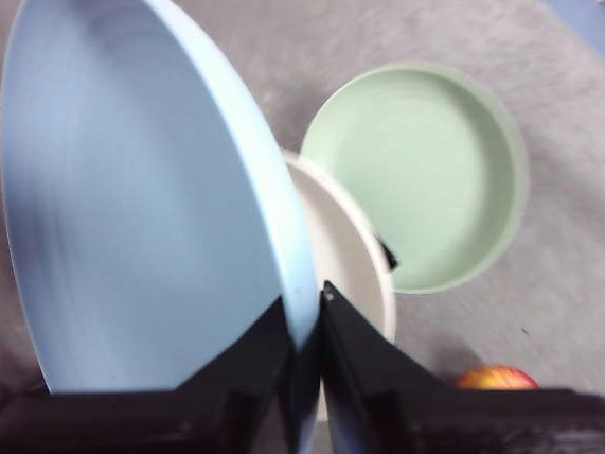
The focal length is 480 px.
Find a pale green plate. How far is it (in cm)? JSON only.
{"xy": [424, 146], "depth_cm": 41.9}
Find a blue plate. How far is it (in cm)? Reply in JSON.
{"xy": [156, 221], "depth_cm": 18.1}
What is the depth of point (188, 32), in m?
0.110
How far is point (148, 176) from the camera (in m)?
0.178
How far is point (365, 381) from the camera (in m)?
0.080
